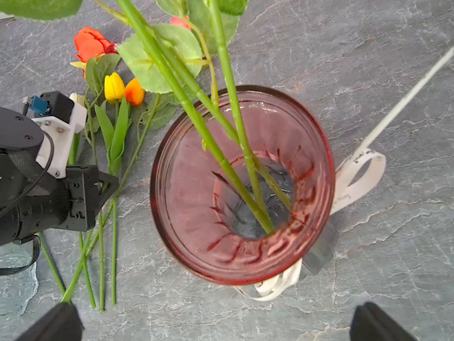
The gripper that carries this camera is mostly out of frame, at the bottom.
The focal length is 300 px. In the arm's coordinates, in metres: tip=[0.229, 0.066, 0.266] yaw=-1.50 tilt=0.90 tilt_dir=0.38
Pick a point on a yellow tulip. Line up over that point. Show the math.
Yellow tulip: at (114, 85)
Where the gripper would land: (299, 293)
Error right in the image ≈ -0.258 m
Error up in the image ≈ 0.281 m
Image right, in the arm's axes = (cos(yaw), sin(yaw)) = (cos(-1.50), sin(-1.50)) = (0.071, -0.997)
Image up, in the arm's axes = (-sin(yaw), cos(yaw)) = (0.997, 0.071)
Move = error right * image right + error up * image up = -0.258 * (0.071, -0.997) + 0.281 * (0.997, 0.071) = (0.262, 0.277) m
New position = tip + move = (0.229, 0.066) + (0.262, 0.277) = (0.491, 0.343) m
Distance to move = sqrt(0.262^2 + 0.277^2) = 0.381 m
Lined up before the move (within 0.02 m)? 0.381 >= 0.02, so no
